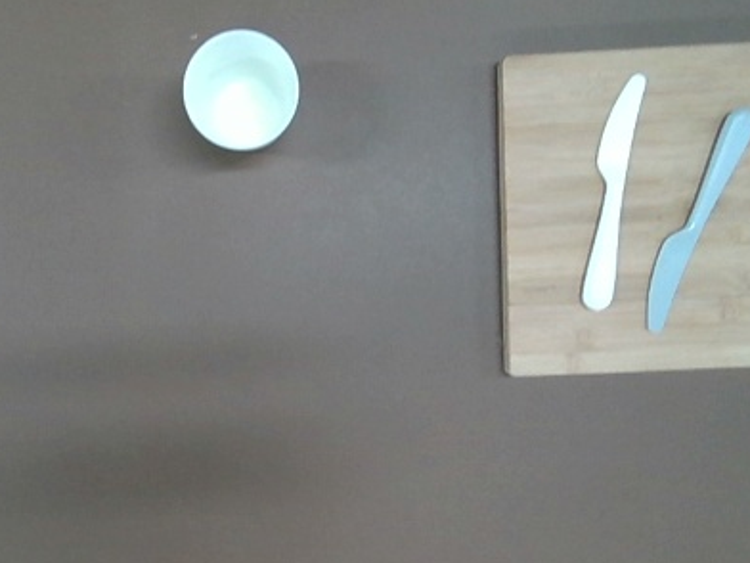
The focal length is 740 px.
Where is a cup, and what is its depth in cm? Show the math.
Position in the image: (240, 79)
Edge pixels: (242, 29), (242, 150)
Size in pixels = 150 − 29 = 121 px
Physical size ≈ 8.6 cm
Depth = focal length × physical size / size in pixels = 740 × 8.6 / 121 = 52.6 cm
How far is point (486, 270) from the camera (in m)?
0.571
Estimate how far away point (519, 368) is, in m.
0.568
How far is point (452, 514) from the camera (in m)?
0.590
